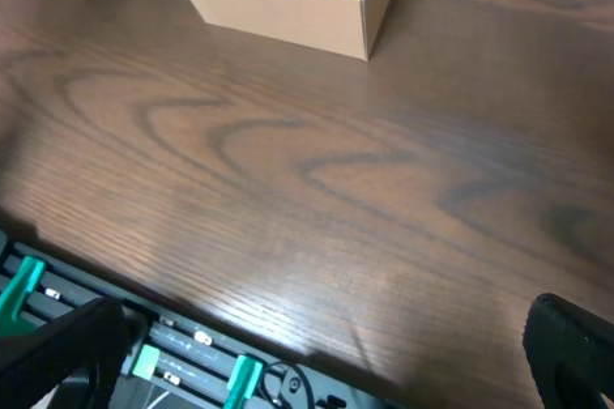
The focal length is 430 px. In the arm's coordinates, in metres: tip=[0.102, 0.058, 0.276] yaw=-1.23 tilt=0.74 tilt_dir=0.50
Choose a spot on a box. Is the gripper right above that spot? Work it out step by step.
Box: pixel (329, 22)
Spot straight below the gripper: (372, 309)
Offset right in the image ~ -0.028 m
Offset up in the image ~ 0.250 m
Image right, in the arm's axes = (cos(yaw), sin(yaw)) = (cos(-1.23), sin(-1.23)) = (0.334, -0.942)
Image up, in the arm's axes = (-sin(yaw), cos(yaw)) = (0.942, 0.334)
Move = offset right * image right + offset up * image up = -0.028 * (0.334, -0.942) + 0.250 * (0.942, 0.334) = (0.226, 0.110) m
Target = tip + move = (0.102, 0.058) + (0.226, 0.110) = (0.328, 0.168) m
Distance to move = sqrt(0.226**2 + 0.110**2) = 0.251 m
Lined up (within 0.02 m)? 0.251 >= 0.02, so no
